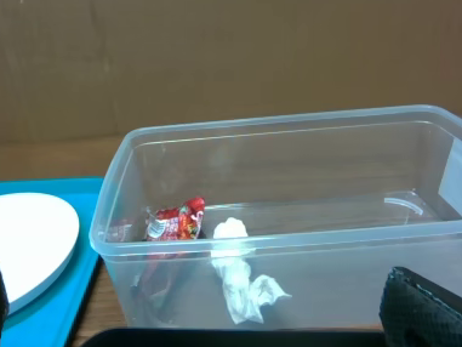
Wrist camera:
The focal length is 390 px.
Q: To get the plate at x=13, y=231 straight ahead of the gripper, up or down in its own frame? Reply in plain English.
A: To aim directly at the plate at x=13, y=231, the end effector must shift, in its own frame, down.
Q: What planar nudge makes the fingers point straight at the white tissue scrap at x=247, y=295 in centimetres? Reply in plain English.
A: For a straight-on approach to the white tissue scrap at x=247, y=295, shift the end effector 3.9 cm to the right and 14.4 cm down.
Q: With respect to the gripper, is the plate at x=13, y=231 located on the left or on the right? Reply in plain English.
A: To center on the plate at x=13, y=231, the arm must translate left.
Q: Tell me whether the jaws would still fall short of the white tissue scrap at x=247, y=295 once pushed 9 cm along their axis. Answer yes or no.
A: Yes
